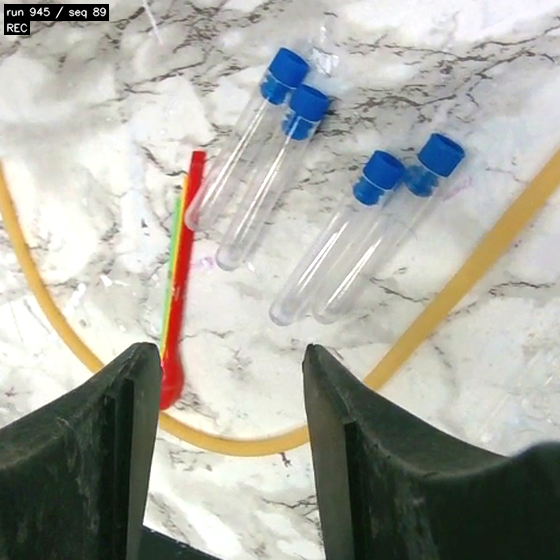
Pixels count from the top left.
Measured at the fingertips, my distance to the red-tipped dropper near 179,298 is 11 centimeters.
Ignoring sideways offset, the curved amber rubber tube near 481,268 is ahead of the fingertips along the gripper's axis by 4 centimeters.
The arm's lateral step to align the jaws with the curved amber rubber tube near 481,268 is 9 centimeters right.
